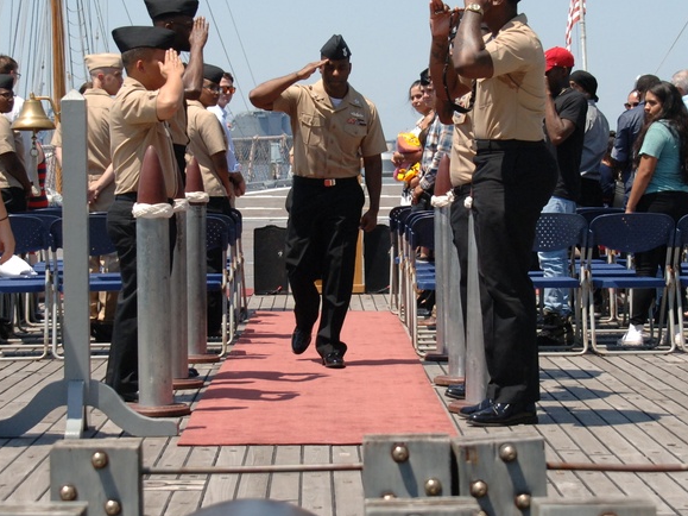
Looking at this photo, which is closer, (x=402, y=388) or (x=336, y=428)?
(x=336, y=428)

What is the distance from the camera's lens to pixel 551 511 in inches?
90.8

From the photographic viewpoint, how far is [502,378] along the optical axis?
23.7ft

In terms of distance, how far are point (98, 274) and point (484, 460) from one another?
8809 mm

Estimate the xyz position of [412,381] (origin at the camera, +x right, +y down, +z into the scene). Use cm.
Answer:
(44, 79, 890)

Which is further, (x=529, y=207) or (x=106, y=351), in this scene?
(x=106, y=351)

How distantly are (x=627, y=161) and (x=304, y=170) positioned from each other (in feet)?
16.4

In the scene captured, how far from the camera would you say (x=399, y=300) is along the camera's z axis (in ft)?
41.9

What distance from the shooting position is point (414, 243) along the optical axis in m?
10.7

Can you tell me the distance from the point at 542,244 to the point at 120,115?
356 centimetres

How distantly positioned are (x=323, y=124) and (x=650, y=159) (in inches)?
116

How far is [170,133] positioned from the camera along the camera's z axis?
8236 mm

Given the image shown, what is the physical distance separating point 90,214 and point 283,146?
30.0 meters

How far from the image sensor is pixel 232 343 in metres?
11.2

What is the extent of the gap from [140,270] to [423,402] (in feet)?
6.00

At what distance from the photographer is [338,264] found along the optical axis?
9453 mm

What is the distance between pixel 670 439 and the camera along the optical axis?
694 cm

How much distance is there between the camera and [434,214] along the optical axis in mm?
10093

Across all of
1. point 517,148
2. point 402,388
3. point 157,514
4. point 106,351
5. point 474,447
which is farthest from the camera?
point 106,351

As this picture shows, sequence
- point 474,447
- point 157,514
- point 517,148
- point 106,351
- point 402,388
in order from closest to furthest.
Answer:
point 474,447
point 157,514
point 517,148
point 402,388
point 106,351

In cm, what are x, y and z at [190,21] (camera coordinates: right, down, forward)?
(-96, -147, 863)

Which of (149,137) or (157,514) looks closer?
(157,514)

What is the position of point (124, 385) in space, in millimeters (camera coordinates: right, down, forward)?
(-1300, 756, 8159)
